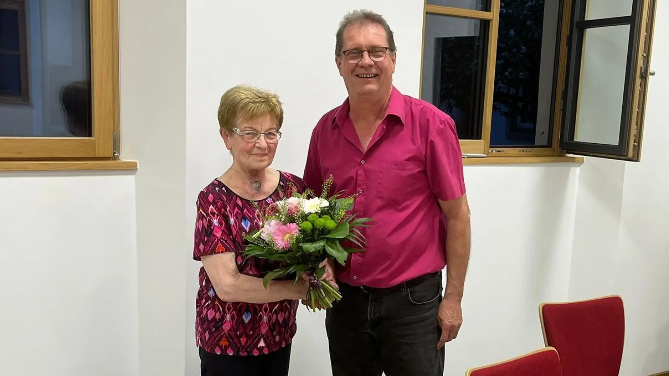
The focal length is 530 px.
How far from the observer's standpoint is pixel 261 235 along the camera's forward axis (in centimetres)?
157

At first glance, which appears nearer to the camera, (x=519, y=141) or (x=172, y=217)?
(x=172, y=217)

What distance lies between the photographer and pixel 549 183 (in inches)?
133

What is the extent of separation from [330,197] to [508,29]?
2236mm

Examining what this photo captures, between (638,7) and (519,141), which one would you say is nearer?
(638,7)

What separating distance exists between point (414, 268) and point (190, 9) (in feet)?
4.58

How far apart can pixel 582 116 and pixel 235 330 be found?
2.75 meters

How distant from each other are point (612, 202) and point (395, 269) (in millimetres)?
2357

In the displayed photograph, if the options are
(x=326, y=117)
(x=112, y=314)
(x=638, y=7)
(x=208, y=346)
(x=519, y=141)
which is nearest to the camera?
(x=208, y=346)

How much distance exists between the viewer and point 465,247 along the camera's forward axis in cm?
187

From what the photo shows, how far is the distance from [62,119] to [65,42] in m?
0.35

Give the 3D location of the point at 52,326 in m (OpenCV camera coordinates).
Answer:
(-1.24, 0.61, 2.32)

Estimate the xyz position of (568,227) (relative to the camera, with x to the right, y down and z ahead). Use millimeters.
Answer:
(1542, 263, 3473)

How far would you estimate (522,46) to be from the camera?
352 centimetres

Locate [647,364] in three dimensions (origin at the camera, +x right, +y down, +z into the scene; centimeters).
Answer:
(224, 126, 376)

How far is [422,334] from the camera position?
181 cm

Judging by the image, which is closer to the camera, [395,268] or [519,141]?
[395,268]

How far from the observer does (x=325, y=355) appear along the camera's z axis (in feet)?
8.86

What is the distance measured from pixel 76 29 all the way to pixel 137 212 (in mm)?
885

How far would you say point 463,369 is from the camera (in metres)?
3.25

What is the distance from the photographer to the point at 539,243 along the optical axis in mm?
3400

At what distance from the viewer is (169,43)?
2.25m

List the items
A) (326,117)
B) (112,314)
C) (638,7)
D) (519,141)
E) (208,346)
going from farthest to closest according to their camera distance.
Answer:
(519,141) > (638,7) > (112,314) > (326,117) > (208,346)
